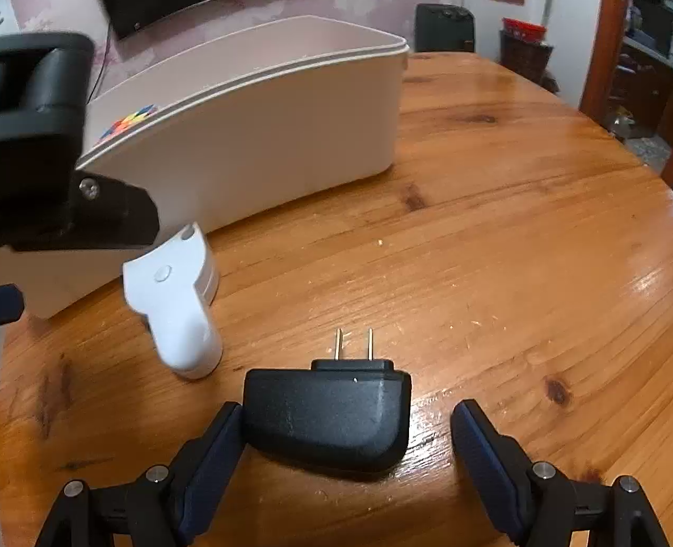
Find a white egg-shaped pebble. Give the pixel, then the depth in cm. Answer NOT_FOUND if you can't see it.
NOT_FOUND

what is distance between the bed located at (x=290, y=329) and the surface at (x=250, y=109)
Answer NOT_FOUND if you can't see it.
NOT_FOUND

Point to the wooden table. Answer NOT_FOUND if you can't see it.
(x=530, y=263)

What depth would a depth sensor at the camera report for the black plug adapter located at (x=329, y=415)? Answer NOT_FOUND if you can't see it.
9.6 cm

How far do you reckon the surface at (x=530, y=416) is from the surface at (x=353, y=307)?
9.2 cm

